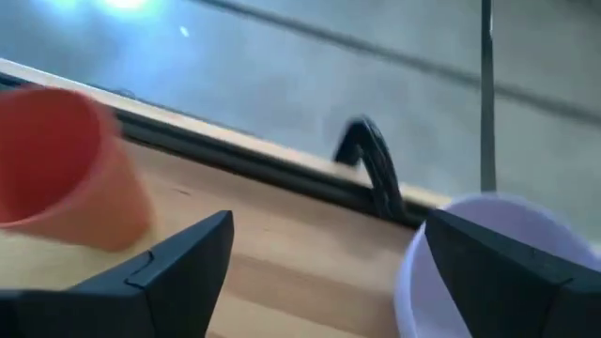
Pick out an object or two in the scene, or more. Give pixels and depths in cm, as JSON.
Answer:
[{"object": "pale bowl", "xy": [436, 304], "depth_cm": 23.3}]

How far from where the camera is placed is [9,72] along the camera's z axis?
0.269 m

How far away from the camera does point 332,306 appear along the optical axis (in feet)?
0.746

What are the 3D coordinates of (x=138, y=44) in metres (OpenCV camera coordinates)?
(-0.762, -0.571, 1.368)

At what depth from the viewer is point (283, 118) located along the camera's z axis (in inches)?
50.90

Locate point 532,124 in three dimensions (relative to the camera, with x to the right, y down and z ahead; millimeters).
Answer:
(1133, -232, 1516)

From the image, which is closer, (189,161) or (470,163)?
(189,161)

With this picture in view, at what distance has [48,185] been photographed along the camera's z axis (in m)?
0.188

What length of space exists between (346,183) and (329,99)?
118.0cm

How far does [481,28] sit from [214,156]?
2.088 m

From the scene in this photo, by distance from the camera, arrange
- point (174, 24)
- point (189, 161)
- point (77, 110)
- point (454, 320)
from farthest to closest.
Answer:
point (174, 24), point (189, 161), point (454, 320), point (77, 110)

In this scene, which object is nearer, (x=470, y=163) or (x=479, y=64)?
(x=470, y=163)

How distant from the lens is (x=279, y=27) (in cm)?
155.5

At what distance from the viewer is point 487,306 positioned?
0.077 meters

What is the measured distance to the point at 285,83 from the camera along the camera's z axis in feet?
4.576

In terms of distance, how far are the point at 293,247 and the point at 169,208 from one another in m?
0.105

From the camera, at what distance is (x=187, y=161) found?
0.266m

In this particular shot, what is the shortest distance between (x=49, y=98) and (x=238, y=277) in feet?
0.530
